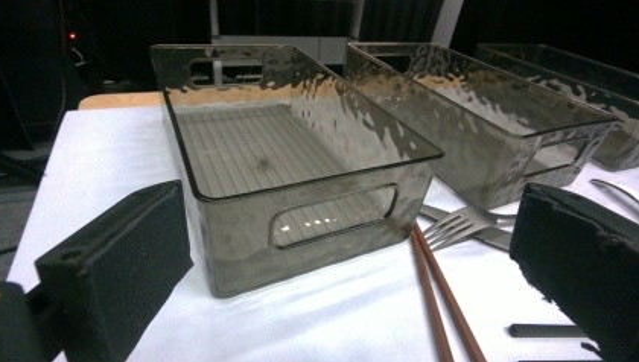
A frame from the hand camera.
From the camera's point of view, is the spot at pixel (434, 218) more than 39 cm away?

Nope.

From where this photo was taken, how far away is the spot at pixel (396, 215)?

22.5 cm.

For my depth test, please say which of the spot at pixel (277, 99) and the spot at pixel (193, 268) is the farther object.

The spot at pixel (277, 99).

Estimate the camera's range to the spot at pixel (111, 102).

42.9 cm.

